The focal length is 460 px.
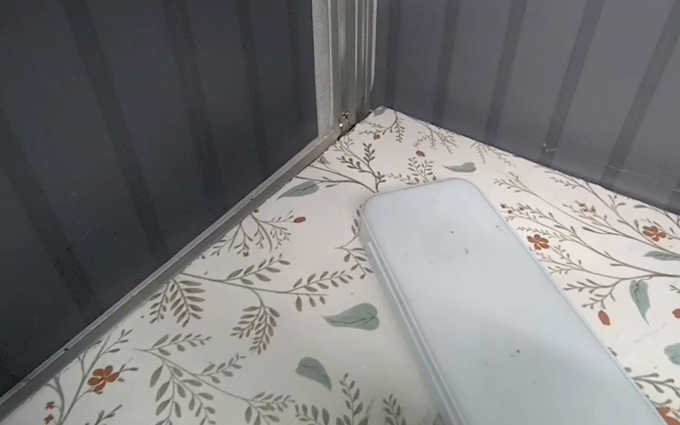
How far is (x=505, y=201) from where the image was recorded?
0.35m

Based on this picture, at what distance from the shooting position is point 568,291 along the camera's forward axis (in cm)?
28.2

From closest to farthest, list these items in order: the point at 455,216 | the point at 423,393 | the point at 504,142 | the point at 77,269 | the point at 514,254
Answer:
the point at 423,393 < the point at 514,254 < the point at 455,216 < the point at 77,269 < the point at 504,142

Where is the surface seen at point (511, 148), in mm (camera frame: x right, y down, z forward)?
(169, -59, 427)

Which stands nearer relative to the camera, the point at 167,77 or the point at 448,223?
the point at 448,223

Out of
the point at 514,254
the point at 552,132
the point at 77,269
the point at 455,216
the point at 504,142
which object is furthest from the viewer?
the point at 504,142

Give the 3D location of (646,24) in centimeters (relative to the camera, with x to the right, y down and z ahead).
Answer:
(22.8, -13.1, 31.1)

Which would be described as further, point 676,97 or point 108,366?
point 676,97

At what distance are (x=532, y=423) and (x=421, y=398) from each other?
0.195 ft

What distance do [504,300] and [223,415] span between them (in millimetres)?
154

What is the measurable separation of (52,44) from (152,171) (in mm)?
98

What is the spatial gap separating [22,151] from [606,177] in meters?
0.42

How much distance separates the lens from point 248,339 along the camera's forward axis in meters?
0.27

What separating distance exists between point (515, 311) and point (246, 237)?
181mm

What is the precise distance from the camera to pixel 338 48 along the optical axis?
17.59 inches

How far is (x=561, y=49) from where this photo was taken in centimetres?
35.5

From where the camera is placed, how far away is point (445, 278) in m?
0.26

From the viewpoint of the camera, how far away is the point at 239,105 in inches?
15.07

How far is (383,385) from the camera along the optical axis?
24.4 centimetres

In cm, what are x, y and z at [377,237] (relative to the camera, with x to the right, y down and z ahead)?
(2.5, 1.4, 28.4)

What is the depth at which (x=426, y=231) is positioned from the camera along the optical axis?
28.1 cm

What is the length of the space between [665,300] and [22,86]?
38.6cm

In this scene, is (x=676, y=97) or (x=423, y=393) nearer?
(x=423, y=393)
